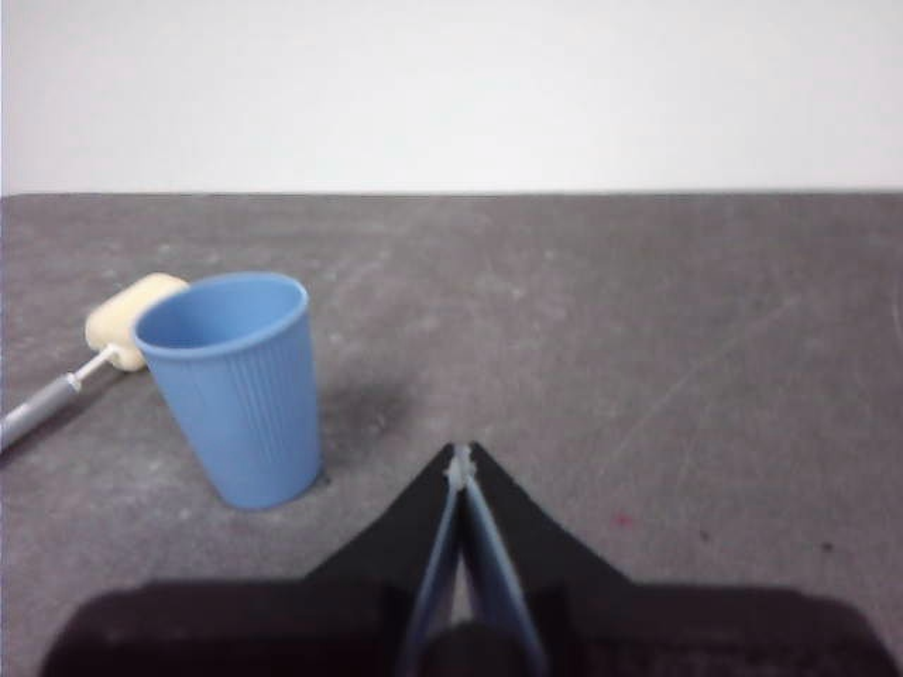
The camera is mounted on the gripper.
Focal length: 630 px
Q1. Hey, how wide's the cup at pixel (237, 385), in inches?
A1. 2.6 in

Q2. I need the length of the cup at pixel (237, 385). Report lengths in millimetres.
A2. 119 mm

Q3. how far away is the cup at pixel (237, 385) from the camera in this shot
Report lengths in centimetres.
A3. 26.3 cm

